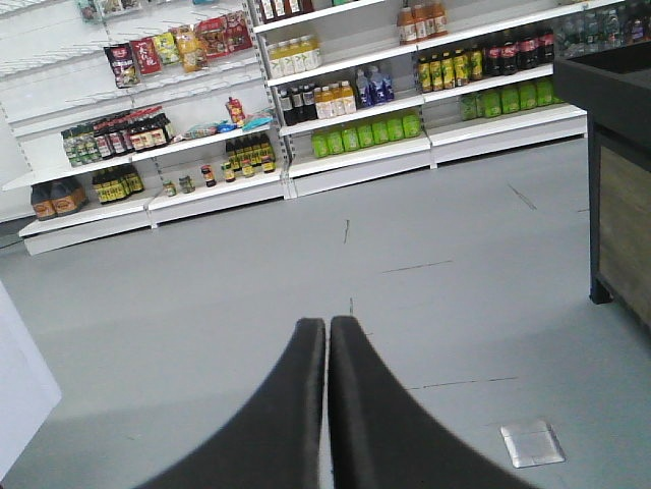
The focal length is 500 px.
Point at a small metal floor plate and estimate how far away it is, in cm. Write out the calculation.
Pixel: (532, 443)
Opposite edges: (507, 447), (556, 439)
Apparent size = sqrt((556 - 507)^2 + (447 - 439)^2) = 50 px
Real size ≈ 11.3 cm
Distance from the camera = focal length * real size / apparent size = 500 * 11.3 / 50 = 113.0 cm
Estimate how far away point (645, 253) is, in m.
1.22
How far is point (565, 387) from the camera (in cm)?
131.2
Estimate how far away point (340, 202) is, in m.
2.92
